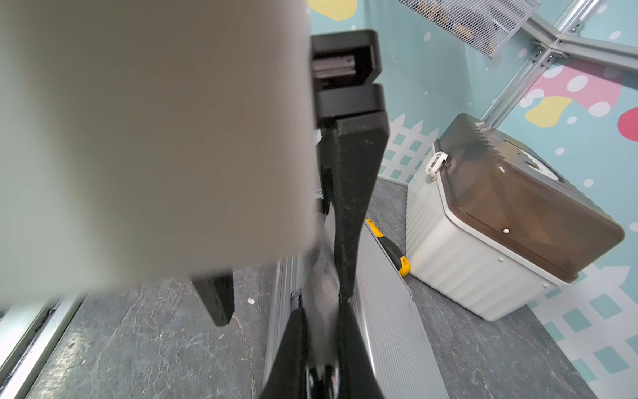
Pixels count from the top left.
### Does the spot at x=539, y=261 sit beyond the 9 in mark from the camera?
yes

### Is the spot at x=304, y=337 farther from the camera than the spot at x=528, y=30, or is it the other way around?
the spot at x=528, y=30

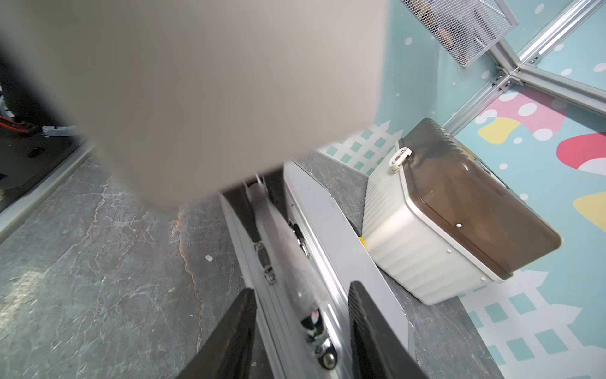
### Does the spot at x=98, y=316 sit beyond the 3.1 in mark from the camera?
yes

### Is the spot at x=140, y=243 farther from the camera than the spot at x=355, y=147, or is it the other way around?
the spot at x=355, y=147

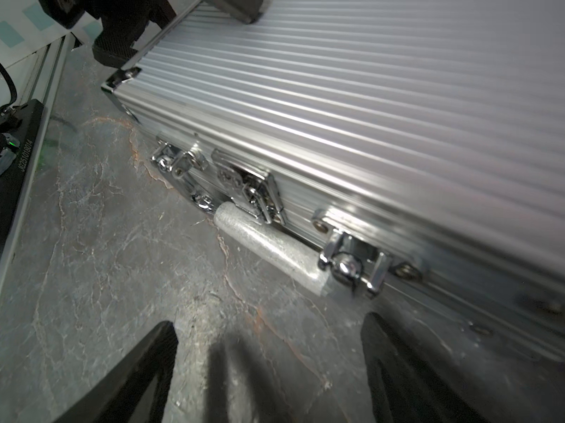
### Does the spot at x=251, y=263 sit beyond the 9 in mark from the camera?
no

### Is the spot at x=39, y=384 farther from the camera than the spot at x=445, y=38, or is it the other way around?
the spot at x=39, y=384

